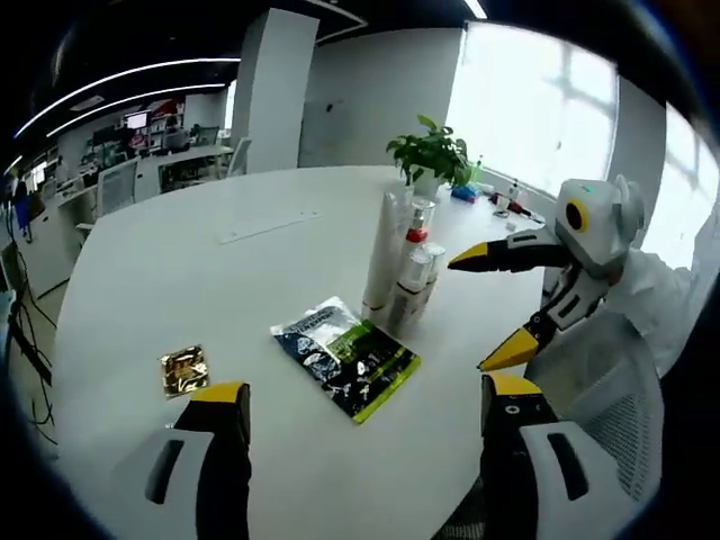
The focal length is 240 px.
Tell me the distance from the camera to the spot at pixel column 248, row 162.
2.416 m
Tell me the distance from the camera to the spot at pixel column 277, row 75.
1.986 m
Tell me the distance from the camera to the spot at pixel column 230, row 210.
0.590 m
Tell me the distance from the camera to the spot at pixel column 366, row 248.
0.509 m
